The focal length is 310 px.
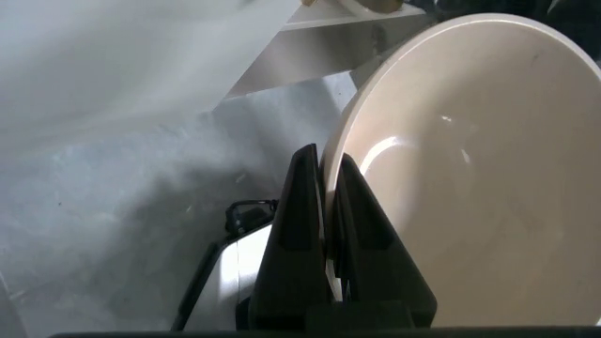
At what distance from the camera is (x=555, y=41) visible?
0.409 ft

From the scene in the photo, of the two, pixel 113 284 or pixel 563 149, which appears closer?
pixel 563 149

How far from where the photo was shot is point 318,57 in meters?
0.688

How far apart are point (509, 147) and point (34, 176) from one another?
705 millimetres

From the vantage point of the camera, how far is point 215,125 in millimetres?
715

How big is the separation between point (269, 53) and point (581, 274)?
1.999ft

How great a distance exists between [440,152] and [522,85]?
0.159 feet

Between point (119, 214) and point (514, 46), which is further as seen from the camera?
point (119, 214)

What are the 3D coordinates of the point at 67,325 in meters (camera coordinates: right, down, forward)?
(-0.437, 0.288, 0.571)

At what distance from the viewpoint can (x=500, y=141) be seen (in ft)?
0.532

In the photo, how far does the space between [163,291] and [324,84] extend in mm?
662

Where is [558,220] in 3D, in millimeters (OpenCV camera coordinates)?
(128, 24, 150)

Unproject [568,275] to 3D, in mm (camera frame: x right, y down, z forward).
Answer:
(127, 48, 142)

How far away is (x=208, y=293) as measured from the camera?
483 mm

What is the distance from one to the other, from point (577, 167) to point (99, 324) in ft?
2.483

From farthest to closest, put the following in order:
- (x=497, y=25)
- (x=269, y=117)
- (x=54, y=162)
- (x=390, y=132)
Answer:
(x=269, y=117) > (x=54, y=162) > (x=390, y=132) > (x=497, y=25)

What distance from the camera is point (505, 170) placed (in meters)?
0.163

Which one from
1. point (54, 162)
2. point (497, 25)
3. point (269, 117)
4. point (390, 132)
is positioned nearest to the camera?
point (497, 25)

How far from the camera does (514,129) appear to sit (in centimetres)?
15.7

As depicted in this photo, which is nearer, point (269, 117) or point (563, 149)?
point (563, 149)

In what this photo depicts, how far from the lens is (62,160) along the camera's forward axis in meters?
0.568

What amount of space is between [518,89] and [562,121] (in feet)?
0.079

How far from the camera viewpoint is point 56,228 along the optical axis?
0.564 m
